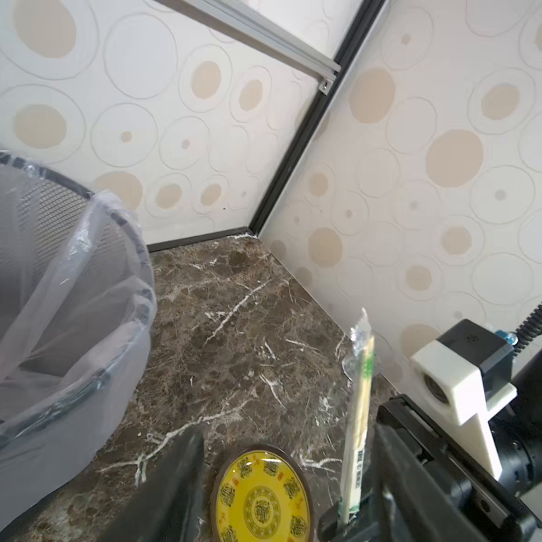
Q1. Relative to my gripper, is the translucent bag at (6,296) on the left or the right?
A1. left

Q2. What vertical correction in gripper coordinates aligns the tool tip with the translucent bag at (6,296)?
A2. down by 0.067 m

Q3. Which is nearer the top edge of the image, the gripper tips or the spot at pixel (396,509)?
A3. the gripper tips

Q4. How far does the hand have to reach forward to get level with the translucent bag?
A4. ~0.192 m

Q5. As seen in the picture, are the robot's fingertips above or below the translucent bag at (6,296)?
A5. below

